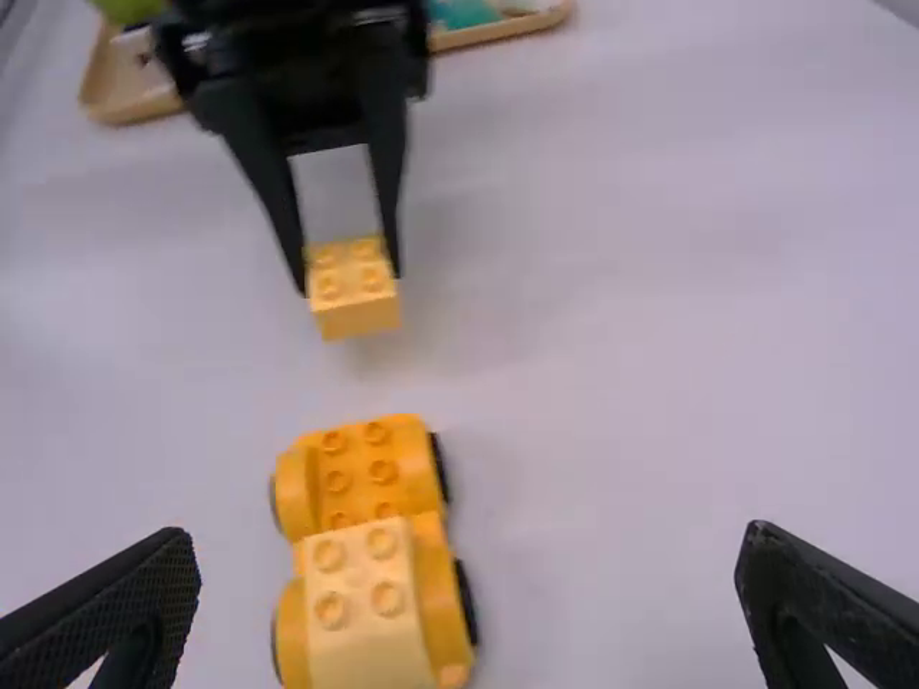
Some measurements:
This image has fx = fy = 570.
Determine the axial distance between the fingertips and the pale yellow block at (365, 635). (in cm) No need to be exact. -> 3 centimetres
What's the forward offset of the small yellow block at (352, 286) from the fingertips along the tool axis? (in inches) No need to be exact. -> 5 inches
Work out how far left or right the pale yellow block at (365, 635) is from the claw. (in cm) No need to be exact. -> 3 centimetres to the left
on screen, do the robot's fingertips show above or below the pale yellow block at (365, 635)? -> above
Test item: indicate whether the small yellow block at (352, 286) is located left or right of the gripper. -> left
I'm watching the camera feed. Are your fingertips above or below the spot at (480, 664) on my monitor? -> above
